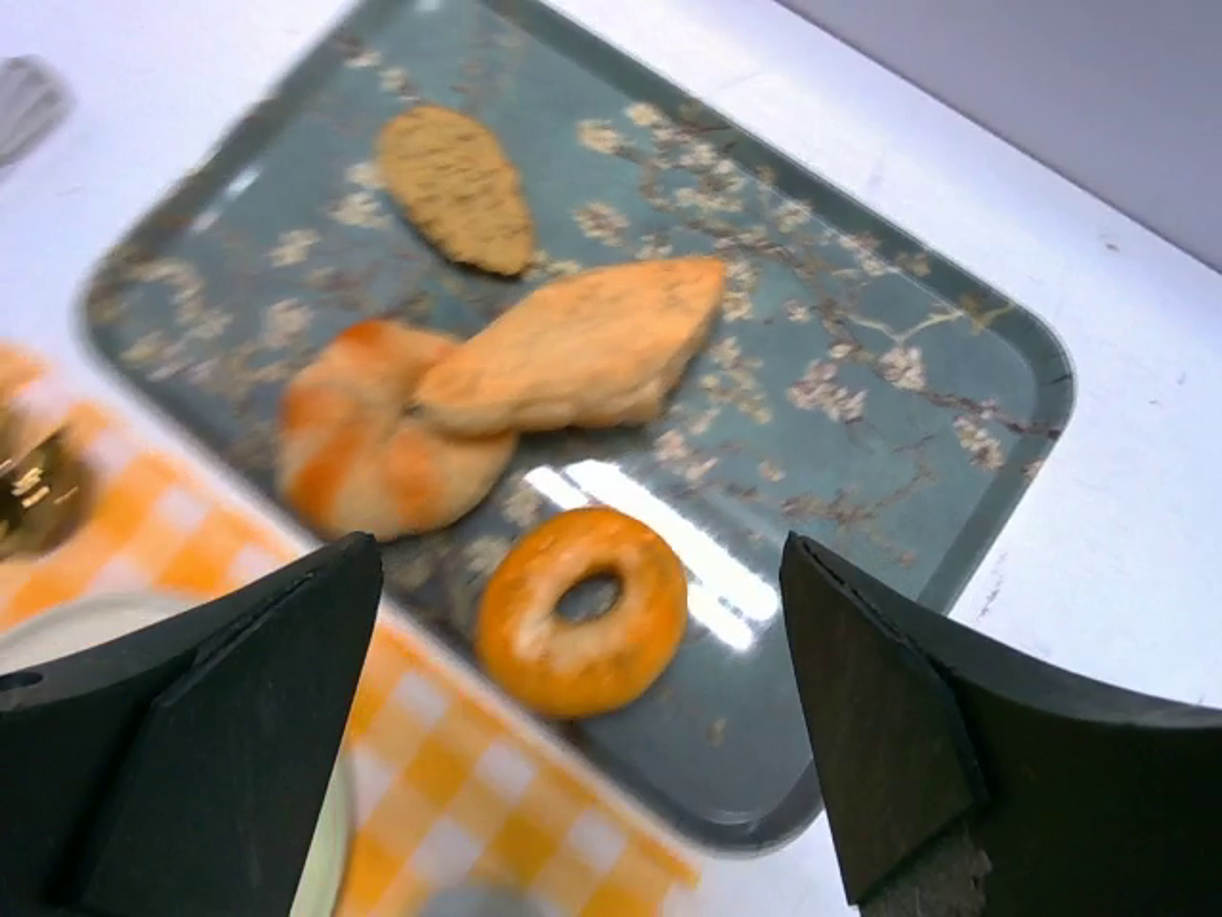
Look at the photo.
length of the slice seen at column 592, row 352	12.1 cm
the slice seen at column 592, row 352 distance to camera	32.6 cm
